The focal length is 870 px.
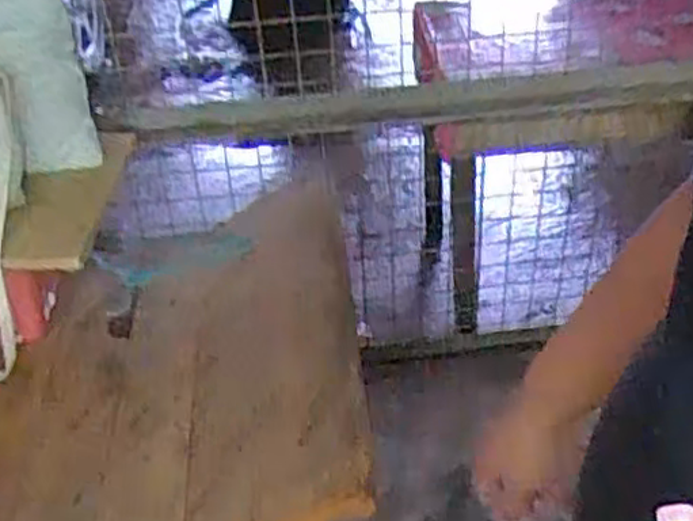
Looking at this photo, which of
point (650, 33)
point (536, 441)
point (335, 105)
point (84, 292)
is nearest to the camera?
point (536, 441)

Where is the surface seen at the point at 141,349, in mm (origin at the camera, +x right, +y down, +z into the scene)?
(-313, 135, 1361)

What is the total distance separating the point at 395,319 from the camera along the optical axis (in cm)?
181.6

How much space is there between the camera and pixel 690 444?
10.94 inches

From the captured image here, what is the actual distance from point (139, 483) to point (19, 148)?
0.462 m

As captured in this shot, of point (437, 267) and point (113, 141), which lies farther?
point (437, 267)

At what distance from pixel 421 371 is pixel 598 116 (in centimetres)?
61.3

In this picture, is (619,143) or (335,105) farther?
(619,143)

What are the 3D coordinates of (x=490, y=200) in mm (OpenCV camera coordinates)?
(274, -115, 1639)

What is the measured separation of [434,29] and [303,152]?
0.563m

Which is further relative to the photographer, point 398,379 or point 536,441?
point 398,379

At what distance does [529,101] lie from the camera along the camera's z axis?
1453 millimetres

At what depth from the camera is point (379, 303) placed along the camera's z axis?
1.778 m

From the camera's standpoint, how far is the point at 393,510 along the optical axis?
1.521 metres

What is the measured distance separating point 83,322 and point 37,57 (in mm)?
403

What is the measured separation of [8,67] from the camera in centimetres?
113.9

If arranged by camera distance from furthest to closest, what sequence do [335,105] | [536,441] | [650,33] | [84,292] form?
1. [650,33]
2. [335,105]
3. [84,292]
4. [536,441]

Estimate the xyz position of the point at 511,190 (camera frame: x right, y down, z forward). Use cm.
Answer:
(31.7, -13.4, 164.7)

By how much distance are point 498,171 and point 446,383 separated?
44.9 cm

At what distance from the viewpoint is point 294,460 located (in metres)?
1.108

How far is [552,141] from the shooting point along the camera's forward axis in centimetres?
156.5

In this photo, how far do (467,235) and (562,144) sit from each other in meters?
0.264

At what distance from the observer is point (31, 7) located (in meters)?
1.145
